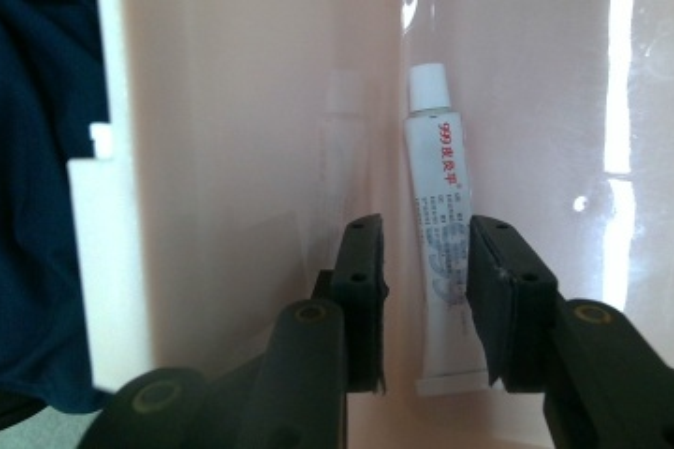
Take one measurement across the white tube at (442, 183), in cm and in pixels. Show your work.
Physical span ≈ 12.6 cm
Opposite edges: (436, 63), (453, 392)
Span in pixels = √((453 - 436)² + (392 - 63)²) = 329 px
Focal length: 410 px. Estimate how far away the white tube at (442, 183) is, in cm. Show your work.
Depth = focal length × physical span / span in pixels = 410 × 12.6 / 329 = 15.7 cm
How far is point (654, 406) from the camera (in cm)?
5.0
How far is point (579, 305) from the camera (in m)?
0.07
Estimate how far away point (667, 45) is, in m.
0.14
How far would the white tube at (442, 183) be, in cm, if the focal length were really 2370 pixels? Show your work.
Depth = focal length × physical span / span in pixels = 2370 × 12.6 / 329 = 90.8 cm
